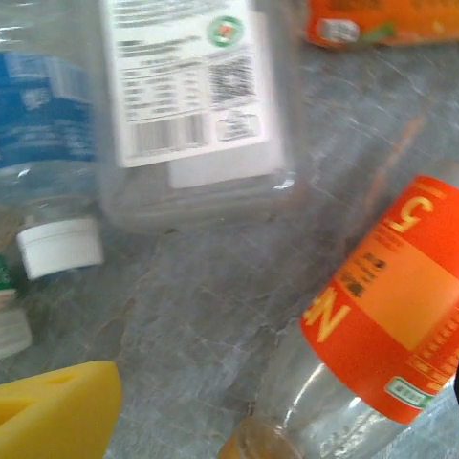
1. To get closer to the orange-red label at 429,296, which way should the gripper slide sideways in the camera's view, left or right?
Right
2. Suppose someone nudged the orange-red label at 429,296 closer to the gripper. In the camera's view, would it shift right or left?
Left
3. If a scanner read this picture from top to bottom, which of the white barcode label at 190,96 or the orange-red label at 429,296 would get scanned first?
The white barcode label
